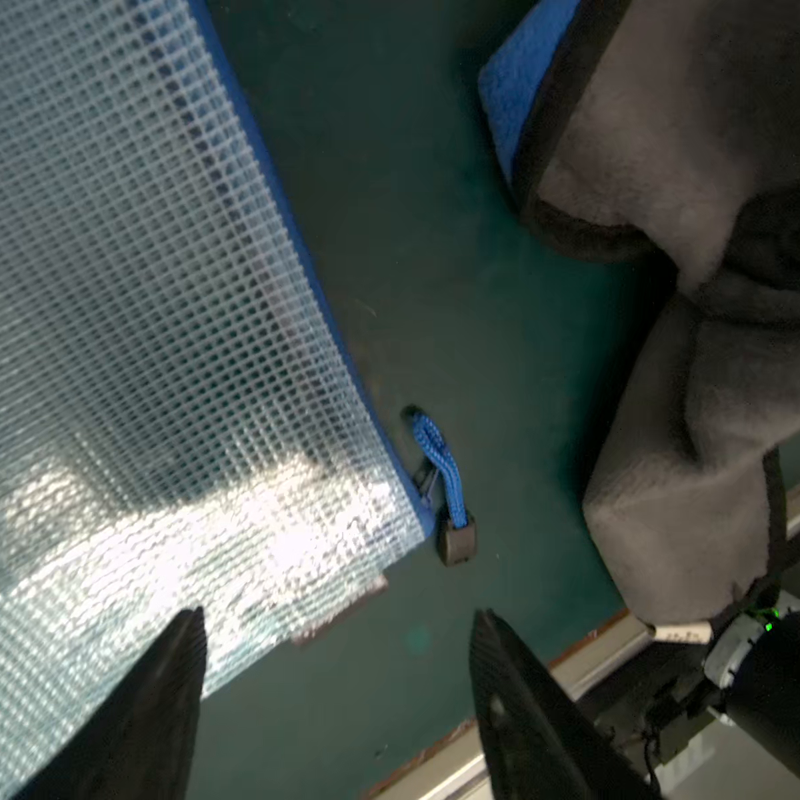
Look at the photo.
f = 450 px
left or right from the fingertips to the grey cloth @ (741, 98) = Right.
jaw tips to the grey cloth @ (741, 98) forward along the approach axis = 7cm.
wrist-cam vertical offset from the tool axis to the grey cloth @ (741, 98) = Up: 10cm.
